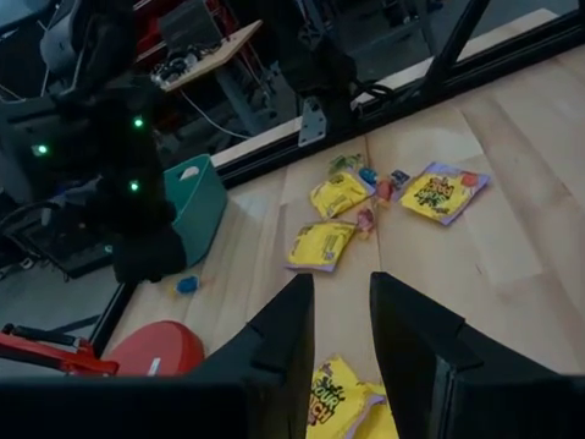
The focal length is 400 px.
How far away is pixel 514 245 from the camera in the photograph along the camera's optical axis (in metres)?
0.34

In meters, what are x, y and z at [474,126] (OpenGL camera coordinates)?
(0.235, 0.120, -0.504)

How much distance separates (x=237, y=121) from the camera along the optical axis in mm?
3263

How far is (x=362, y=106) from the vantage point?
2.157ft

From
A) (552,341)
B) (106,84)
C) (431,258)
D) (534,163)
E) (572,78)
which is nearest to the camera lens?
(552,341)

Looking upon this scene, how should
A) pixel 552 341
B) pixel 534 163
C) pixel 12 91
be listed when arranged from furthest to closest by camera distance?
pixel 12 91 → pixel 534 163 → pixel 552 341

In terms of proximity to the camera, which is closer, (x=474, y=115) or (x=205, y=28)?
(x=474, y=115)

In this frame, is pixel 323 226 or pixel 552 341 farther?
pixel 323 226

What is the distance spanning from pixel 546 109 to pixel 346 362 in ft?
1.25

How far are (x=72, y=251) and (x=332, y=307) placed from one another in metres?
2.91

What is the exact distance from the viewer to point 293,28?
0.54 metres

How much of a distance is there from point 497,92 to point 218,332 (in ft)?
1.59

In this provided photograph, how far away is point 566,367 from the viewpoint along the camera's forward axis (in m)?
0.25

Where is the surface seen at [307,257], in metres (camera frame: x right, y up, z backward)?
(0.017, -0.043, -0.454)

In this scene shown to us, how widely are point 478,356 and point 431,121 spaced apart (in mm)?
554

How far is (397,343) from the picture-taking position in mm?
81

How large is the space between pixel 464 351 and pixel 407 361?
0.052 ft

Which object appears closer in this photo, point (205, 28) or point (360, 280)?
point (360, 280)

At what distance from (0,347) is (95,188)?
17.4cm

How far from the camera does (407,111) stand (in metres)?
0.61

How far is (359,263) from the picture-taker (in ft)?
1.37

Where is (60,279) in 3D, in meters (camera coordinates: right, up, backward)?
(-1.758, -0.454, -3.010)

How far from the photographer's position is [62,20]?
1.055 ft
